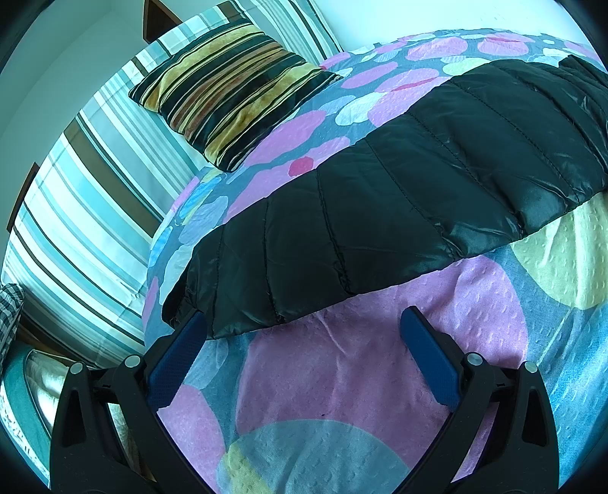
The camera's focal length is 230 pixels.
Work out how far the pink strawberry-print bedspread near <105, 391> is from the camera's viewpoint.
The camera can't see the pink strawberry-print bedspread from here.
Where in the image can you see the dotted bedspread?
<380, 380>
